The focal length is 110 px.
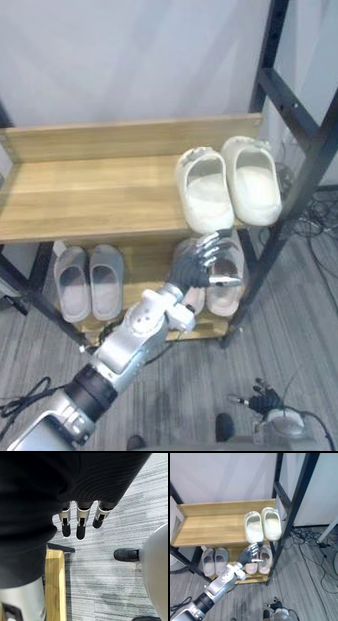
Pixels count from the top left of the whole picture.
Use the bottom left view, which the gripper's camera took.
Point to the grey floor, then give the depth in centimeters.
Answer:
(111, 568), 55.7 centimeters

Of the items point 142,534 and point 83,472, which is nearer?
point 83,472

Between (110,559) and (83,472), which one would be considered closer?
(83,472)

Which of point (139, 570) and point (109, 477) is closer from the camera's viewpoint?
point (109, 477)

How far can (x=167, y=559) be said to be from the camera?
16.1 cm

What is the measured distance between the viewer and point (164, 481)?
54.4 cm

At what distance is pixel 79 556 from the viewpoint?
62.7 cm

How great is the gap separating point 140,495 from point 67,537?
46.0cm

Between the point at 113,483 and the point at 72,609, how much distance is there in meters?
0.701

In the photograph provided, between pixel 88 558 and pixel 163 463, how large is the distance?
605 mm

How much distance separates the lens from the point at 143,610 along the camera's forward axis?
0.486m

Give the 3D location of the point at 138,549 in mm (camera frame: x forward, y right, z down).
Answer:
(530, 256, 59)

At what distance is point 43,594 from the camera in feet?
0.228

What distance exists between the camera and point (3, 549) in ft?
0.139

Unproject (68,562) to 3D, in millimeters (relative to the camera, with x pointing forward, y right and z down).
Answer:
(646, -96, 159)

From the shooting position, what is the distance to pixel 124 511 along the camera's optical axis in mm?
580

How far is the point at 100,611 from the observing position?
0.544m

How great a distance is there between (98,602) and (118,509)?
506 millimetres
